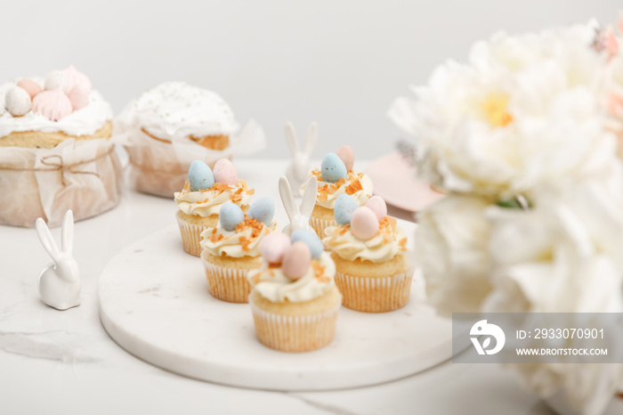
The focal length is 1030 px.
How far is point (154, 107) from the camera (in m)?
1.12
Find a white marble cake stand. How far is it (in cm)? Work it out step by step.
Location: (227, 338)
Opposite edges: (99, 298), (449, 357)
Size in the image = sqrt((449 - 99)**2 + (357 - 298)**2) = 355 px
True size ~ 27.4 cm
Distance from the camera = focal length * true size / size in the image = 1030 * 27.4 / 355 = 79.5 cm
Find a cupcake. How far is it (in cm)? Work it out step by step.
Location: (295, 293)
Opposite edges: (293, 232), (296, 351)
Size in the image = sqrt((296 - 293)**2 + (351 - 232)**2) = 119 px
True size ~ 8.9 cm
Distance from the camera = focal length * true size / size in the image = 1030 * 8.9 / 119 = 77.0 cm
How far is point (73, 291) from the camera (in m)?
0.86
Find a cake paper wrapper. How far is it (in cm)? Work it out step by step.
Location: (175, 156)
Opposite edges: (131, 161), (264, 145)
Size in the image = sqrt((264 - 131)**2 + (161 - 145)**2) = 134 px
True size ~ 14.8 cm
Distance from the camera = focal length * true size / size in the image = 1030 * 14.8 / 134 = 113.8 cm
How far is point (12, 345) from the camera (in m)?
0.80
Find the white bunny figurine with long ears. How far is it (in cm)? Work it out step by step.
Location: (61, 267)
Opposite edges: (61, 309), (65, 213)
Size in the image = sqrt((65 - 61)**2 + (309 - 213)**2) = 96 px
True size ~ 8.0 cm
Distance from the camera = focal length * true size / size in the image = 1030 * 8.0 / 96 = 85.8 cm
